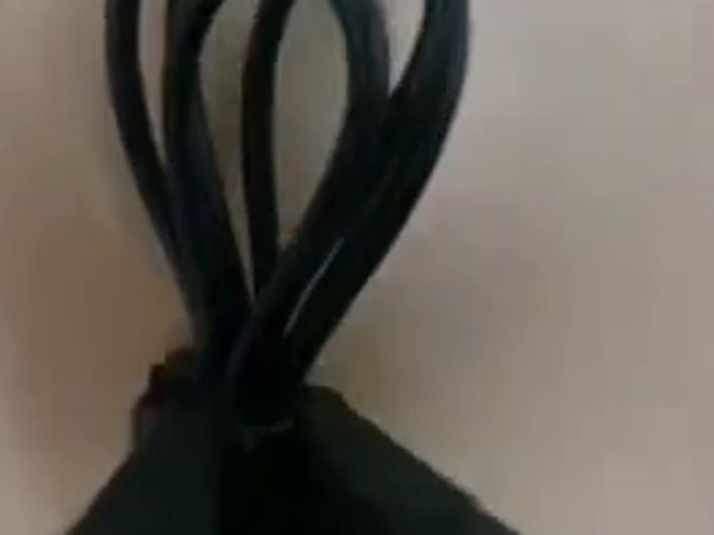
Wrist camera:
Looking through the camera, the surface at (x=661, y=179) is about 10 cm away.
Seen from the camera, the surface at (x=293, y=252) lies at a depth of 9 cm.
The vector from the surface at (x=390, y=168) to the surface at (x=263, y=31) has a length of 2 cm.
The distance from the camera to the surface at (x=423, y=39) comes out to 8 cm.
